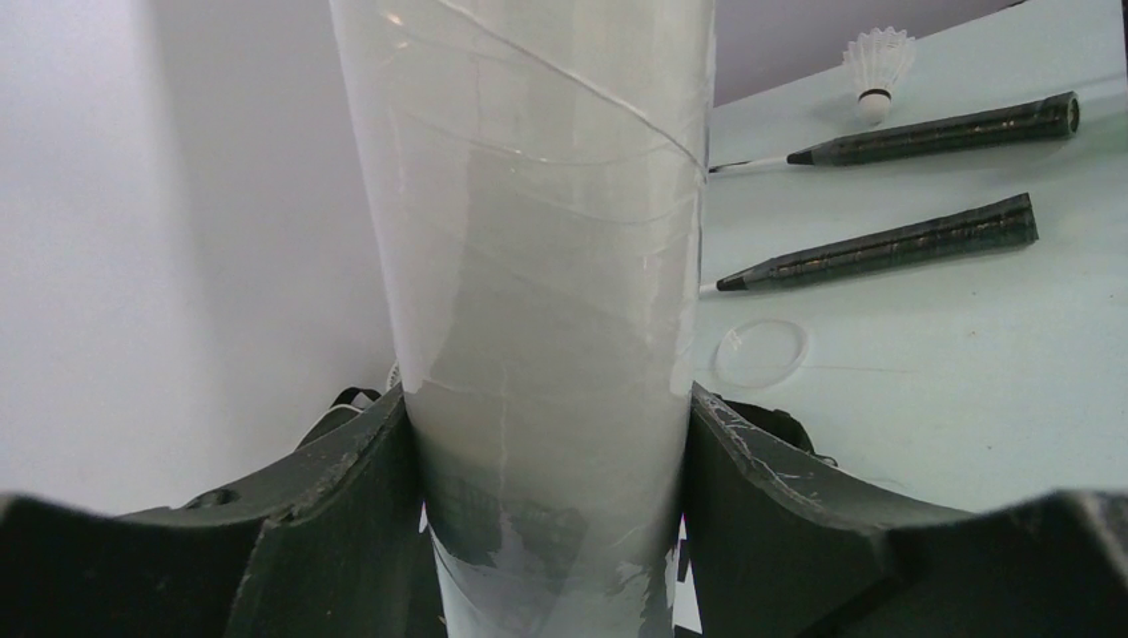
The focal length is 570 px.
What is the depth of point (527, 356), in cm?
9.0
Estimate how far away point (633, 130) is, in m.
0.08
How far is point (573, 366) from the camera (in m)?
0.09
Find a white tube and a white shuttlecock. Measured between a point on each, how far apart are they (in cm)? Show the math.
White tube: at (530, 100), depth ≈ 7.5 cm
White shuttlecock: at (879, 56), depth ≈ 51.0 cm
Difference across the image ≈ 35.4 cm
Depth difference = 51.0 - 7.5 = 43.5 cm
Total distance = sqrt(difference across the image^2 + depth difference^2) = sqrt(35.4^2 + 43.5^2) = 56.1 cm
